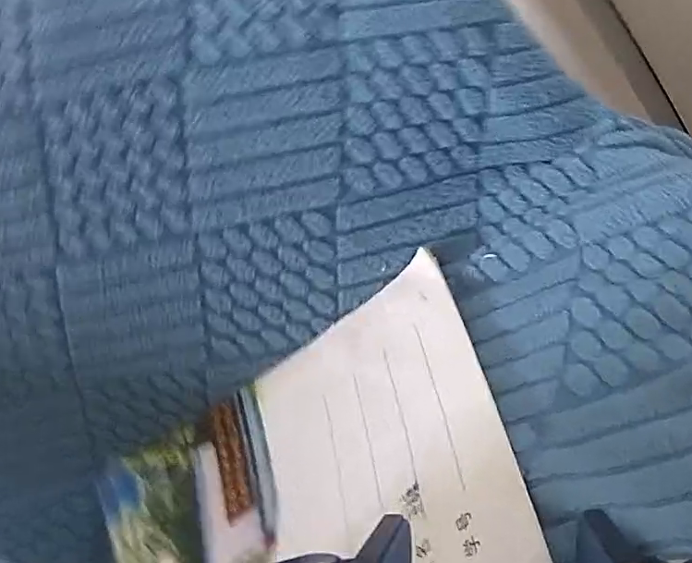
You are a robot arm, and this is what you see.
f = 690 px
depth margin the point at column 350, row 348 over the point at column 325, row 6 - 54mm
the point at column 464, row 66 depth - 256mm
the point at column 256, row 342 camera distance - 308mm
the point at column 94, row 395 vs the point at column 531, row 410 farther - the point at column 94, row 395
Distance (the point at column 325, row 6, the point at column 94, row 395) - 195mm
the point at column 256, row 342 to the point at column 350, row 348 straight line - 45mm
